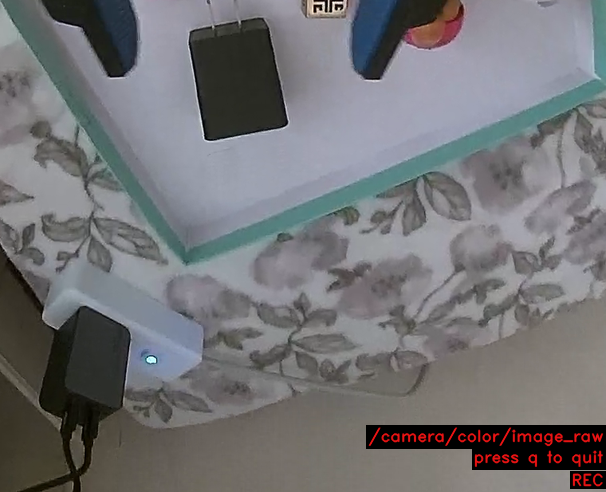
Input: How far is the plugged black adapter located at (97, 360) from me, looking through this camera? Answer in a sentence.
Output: The camera is 275 mm from the plugged black adapter located at (97, 360).
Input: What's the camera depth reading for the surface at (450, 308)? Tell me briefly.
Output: 404 mm or so.
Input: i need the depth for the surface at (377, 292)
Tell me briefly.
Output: About 374 mm.
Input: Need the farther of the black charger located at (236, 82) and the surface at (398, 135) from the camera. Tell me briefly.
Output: The surface at (398, 135) is the more distant one.
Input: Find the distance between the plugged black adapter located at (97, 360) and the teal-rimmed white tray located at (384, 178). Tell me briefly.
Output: They're about 203 mm apart.
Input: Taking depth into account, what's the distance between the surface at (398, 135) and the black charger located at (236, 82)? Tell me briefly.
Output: Around 110 mm.
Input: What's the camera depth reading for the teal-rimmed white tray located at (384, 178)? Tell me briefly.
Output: I'd estimate 277 mm.
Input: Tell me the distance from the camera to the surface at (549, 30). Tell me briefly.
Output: Approximately 254 mm.
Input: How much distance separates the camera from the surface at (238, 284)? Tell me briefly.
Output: Around 342 mm.
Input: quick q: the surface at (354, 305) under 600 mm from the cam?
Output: Yep
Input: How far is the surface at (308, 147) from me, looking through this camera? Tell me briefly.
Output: About 277 mm from the camera.
